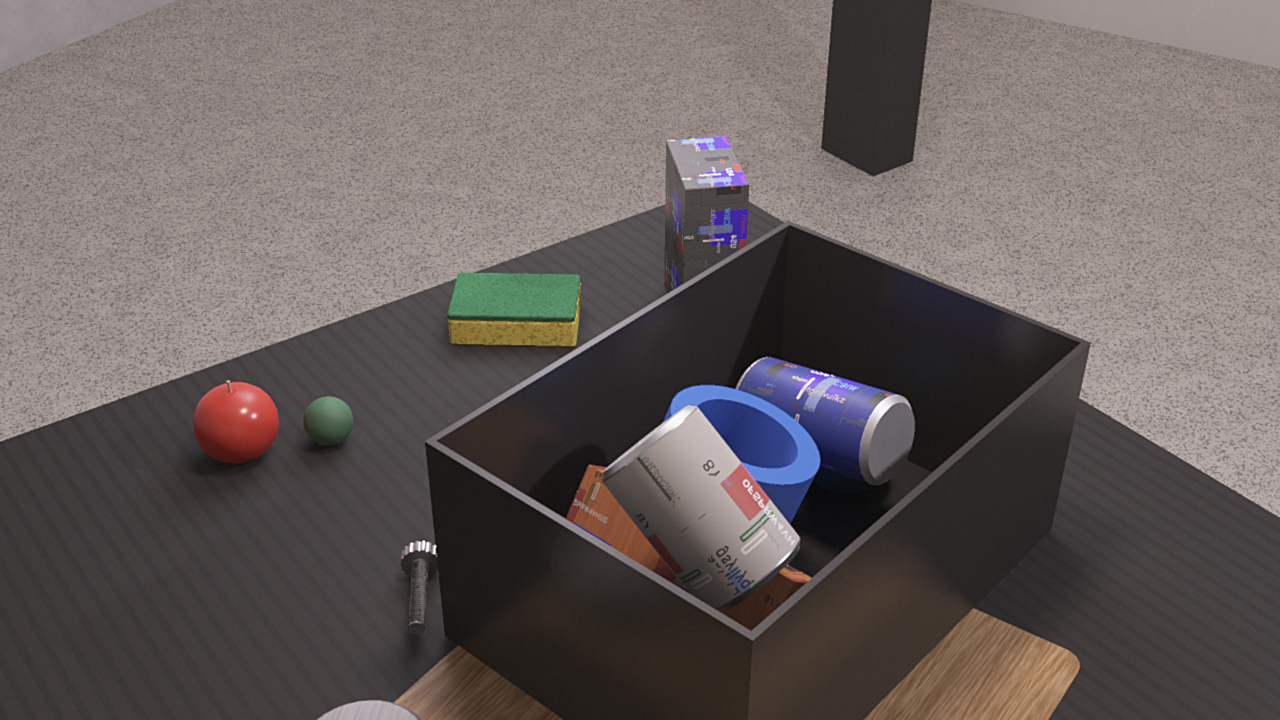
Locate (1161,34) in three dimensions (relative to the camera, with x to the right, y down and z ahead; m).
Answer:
(1.471, -0.918, 4.125)

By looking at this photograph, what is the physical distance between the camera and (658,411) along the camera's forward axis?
1104mm

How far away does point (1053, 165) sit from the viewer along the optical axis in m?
3.514

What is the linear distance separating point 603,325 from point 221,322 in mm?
1792

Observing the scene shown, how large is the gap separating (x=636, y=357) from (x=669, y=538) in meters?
0.216

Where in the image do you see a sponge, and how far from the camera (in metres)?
(515,309), 1.301 metres

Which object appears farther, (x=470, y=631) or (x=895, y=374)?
(x=895, y=374)

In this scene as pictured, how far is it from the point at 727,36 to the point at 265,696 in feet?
11.298

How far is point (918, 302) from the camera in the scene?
1.092 meters

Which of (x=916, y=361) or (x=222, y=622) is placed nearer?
(x=222, y=622)

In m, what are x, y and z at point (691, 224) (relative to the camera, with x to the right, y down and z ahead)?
(0.044, -0.116, 1.253)

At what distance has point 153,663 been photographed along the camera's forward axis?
3.256 feet

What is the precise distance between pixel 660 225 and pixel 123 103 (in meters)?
2.727

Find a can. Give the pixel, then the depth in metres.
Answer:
(702, 510), 0.857 metres

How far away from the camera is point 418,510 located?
112.4 centimetres

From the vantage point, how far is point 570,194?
3389 millimetres

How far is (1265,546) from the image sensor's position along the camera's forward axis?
1.092m

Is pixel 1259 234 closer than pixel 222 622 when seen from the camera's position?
No

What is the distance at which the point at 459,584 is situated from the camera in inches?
38.06
